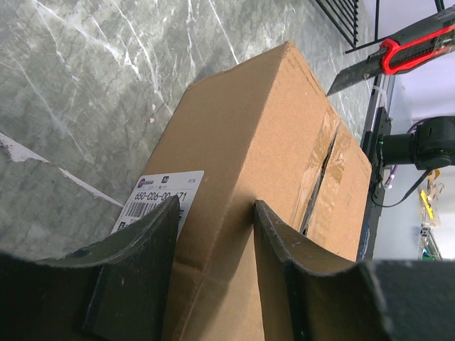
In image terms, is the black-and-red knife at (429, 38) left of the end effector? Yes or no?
No.
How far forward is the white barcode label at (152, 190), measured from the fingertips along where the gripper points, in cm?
Approx. 2.9 centimeters.
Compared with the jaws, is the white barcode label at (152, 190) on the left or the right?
Left.
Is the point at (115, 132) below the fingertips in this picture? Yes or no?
No.
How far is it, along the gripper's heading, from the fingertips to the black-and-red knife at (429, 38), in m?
Approx. 0.119 meters.
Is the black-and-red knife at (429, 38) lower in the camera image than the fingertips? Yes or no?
No.
